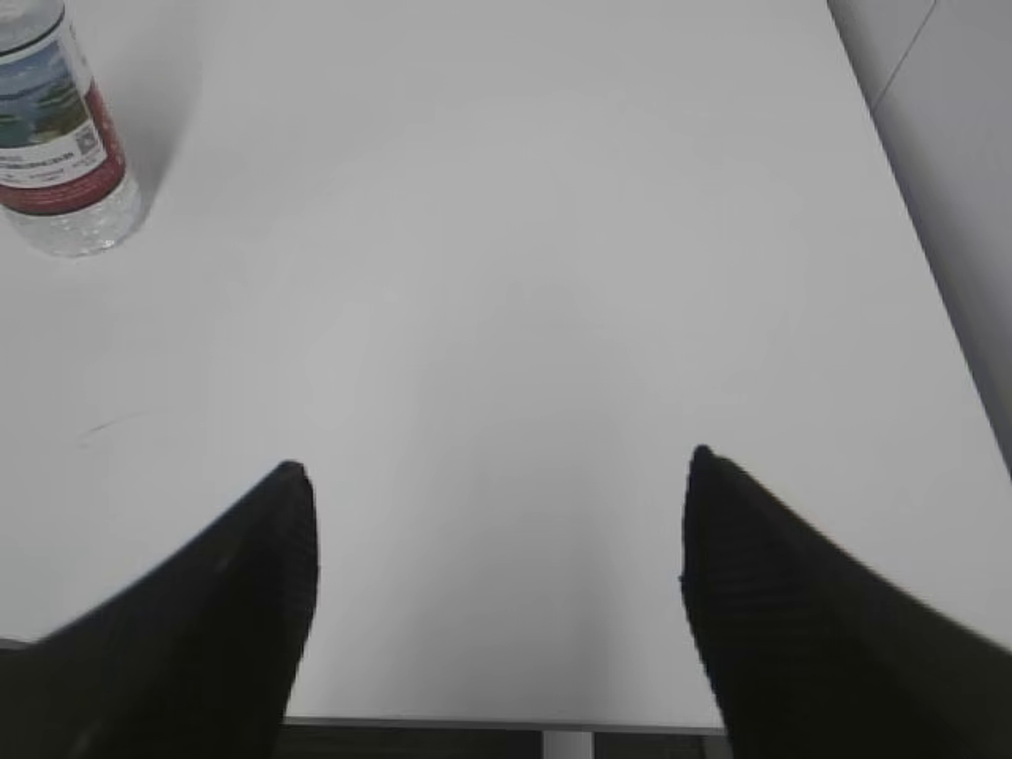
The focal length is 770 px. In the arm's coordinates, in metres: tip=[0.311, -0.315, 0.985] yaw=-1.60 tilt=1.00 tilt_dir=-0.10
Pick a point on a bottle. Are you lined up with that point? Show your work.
Bottle: at (68, 188)
Spot straight below the gripper: (430, 718)
Offset right in the picture ≈ -0.184 m
Offset up in the picture ≈ 0.228 m
Picture right, in the arm's axes = (cos(yaw), sin(yaw)) = (cos(-1.60), sin(-1.60)) = (-0.029, -1.000)
Picture up, in the arm's axes = (-sin(yaw), cos(yaw)) = (1.000, -0.029)
Move = offset right · picture right + offset up · picture up = -0.184 · (-0.029, -1.000) + 0.228 · (1.000, -0.029) = (0.233, 0.177) m
Goal = tip + move = (0.311, -0.315) + (0.233, 0.177) = (0.544, -0.138) m
Distance to move = √(0.233² + 0.177²) = 0.293 m
Lined up (within 0.02 m)? 0.293 ≥ 0.02, so no
